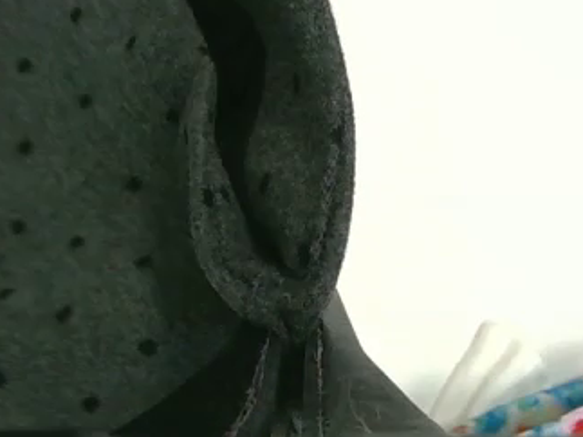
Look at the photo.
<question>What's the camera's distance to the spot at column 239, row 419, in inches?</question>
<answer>Somewhere near 3.2 inches.</answer>
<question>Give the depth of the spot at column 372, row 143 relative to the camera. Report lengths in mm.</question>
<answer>Roughly 352 millimetres from the viewpoint.</answer>
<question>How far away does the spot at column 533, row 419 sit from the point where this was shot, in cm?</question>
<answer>Its depth is about 39.5 centimetres.</answer>
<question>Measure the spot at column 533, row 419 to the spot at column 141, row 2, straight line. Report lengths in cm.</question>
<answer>About 31.2 centimetres.</answer>
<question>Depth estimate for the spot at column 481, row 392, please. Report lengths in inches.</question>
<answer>About 15.1 inches from the camera.</answer>
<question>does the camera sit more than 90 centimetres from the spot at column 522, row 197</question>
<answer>no</answer>
